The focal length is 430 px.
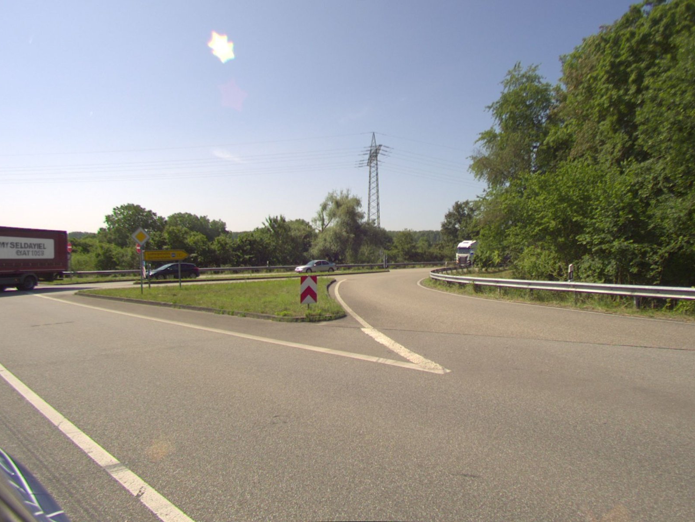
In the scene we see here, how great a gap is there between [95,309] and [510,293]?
15598mm

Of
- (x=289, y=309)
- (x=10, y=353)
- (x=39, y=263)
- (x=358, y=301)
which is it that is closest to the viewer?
(x=10, y=353)

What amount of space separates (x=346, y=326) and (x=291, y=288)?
12701mm

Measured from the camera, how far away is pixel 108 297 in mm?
19525

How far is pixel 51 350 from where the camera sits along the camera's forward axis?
791 cm

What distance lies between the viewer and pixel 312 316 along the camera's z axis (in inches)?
447

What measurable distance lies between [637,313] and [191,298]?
14.7 meters

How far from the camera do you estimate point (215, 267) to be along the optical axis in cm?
5982

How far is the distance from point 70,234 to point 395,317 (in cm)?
2690

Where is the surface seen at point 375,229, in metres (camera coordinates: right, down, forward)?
(4.51, -4.83, 68.07)

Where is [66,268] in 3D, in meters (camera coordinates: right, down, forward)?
(-18.50, 0.49, 29.32)

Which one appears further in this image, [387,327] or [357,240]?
[357,240]

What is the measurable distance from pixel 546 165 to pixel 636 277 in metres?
17.5

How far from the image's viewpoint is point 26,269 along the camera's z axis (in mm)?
26476

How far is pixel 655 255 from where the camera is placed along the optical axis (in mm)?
16847

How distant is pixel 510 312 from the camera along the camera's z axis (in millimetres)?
12342

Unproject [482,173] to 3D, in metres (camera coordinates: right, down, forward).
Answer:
(12.35, -7.73, 39.09)

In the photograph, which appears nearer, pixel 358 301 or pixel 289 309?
pixel 289 309

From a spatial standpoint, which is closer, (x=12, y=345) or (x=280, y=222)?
(x=12, y=345)

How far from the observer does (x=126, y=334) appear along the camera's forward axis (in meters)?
9.73

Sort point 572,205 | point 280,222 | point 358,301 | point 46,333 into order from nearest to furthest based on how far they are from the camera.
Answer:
point 46,333 → point 358,301 → point 572,205 → point 280,222

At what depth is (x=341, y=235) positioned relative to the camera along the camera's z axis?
202 feet

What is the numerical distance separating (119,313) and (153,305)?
5.98 ft
